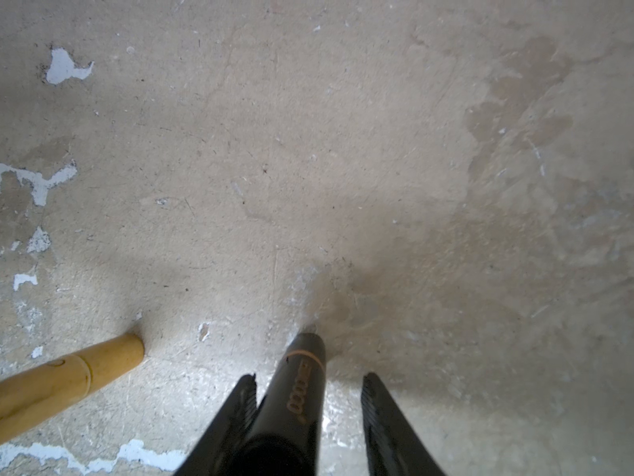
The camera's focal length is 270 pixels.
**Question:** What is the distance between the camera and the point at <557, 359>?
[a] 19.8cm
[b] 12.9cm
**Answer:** [b]

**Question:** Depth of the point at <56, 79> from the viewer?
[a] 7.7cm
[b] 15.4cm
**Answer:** [b]

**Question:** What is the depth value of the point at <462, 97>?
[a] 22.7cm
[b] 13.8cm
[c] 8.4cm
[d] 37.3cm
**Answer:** [b]

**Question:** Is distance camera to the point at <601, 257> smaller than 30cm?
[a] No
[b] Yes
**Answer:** [b]

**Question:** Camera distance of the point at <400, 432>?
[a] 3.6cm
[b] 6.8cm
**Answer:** [b]

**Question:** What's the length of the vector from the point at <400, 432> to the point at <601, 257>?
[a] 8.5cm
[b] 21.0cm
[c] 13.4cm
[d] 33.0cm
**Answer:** [c]

